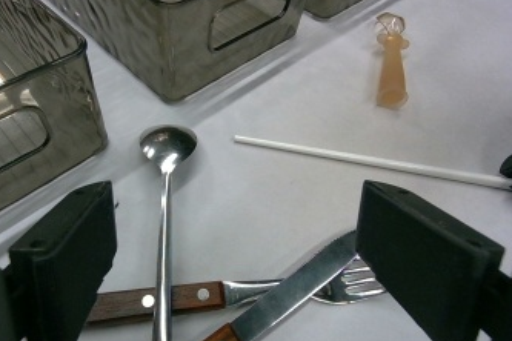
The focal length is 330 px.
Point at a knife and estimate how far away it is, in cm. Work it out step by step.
Location: (231, 338)
Endpoints: (266, 294), (283, 317)
Size in the image = √((283 - 266)² + (317 - 294)²) = 29 px
Real size ≈ 1.4 cm
Distance = focal length × real size / size in the image = 330 × 1.4 / 29 = 15.9 cm
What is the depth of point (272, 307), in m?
0.165
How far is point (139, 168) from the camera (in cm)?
21.3
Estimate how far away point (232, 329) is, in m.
0.158
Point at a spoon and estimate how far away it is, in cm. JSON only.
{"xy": [168, 142], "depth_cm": 21.7}
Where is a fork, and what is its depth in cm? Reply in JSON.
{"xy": [120, 307], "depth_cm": 16.0}
